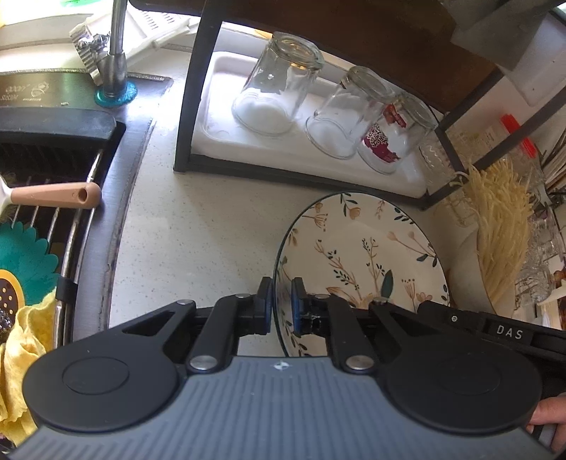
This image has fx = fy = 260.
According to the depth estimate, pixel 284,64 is 19.4 cm from the camera.
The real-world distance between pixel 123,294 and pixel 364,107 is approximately 25.6 cm.
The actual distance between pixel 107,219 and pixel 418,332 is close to 19.0 cm.
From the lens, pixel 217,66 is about 24.2 cm away.
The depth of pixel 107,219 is 15.5 cm.
